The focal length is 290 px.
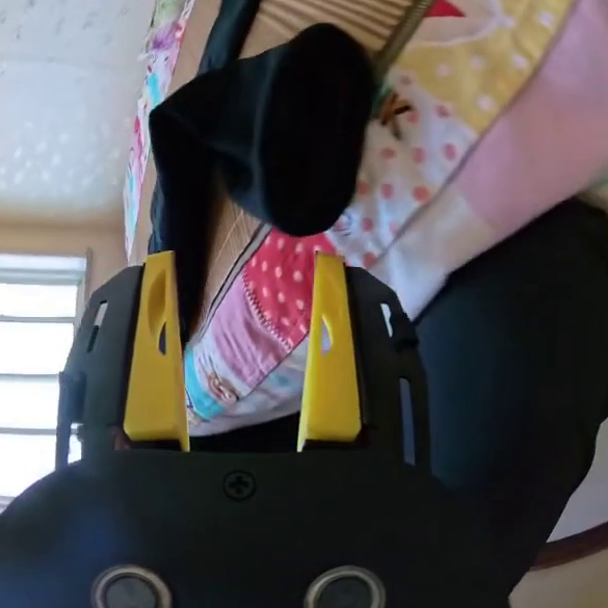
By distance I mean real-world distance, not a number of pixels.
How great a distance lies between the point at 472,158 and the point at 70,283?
7.417 ft

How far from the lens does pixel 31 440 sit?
3.491 ft

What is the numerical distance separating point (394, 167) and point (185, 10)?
0.875 meters

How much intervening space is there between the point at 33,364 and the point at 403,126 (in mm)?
2072

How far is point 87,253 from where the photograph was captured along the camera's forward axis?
1566 mm

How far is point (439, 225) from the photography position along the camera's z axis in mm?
123

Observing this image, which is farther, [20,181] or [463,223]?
[20,181]

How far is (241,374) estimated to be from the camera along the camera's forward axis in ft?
0.960

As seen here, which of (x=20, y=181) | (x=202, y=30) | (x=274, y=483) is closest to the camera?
(x=274, y=483)

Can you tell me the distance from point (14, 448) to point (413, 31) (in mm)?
2088

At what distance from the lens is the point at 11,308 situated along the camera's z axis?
1.285 m

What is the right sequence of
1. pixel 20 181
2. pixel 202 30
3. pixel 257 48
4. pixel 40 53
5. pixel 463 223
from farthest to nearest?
pixel 20 181 → pixel 40 53 → pixel 202 30 → pixel 257 48 → pixel 463 223

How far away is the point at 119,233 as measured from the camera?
5.703ft

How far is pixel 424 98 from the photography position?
0.108 m

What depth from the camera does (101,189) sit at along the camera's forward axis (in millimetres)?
1450

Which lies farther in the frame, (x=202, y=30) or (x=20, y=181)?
(x=20, y=181)

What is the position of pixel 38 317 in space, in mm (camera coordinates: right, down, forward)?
(-1701, 154, 1379)

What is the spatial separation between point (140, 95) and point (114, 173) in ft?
1.865

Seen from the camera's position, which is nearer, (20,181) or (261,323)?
(261,323)

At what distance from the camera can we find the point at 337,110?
0.446 ft

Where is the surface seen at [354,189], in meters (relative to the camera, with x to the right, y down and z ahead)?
(0.029, -0.061, 0.151)

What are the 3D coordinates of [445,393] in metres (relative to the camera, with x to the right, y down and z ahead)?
(0.073, 0.046, 0.140)

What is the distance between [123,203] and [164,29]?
1356 millimetres
